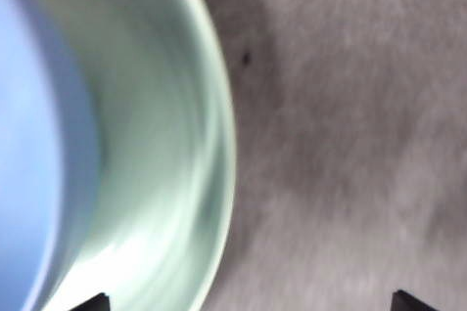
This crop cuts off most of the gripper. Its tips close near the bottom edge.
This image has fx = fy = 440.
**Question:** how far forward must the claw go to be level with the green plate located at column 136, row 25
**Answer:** 0.060 m

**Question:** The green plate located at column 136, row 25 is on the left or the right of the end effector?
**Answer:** Left

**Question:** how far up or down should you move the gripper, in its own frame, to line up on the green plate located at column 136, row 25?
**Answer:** Up: 0.073 m

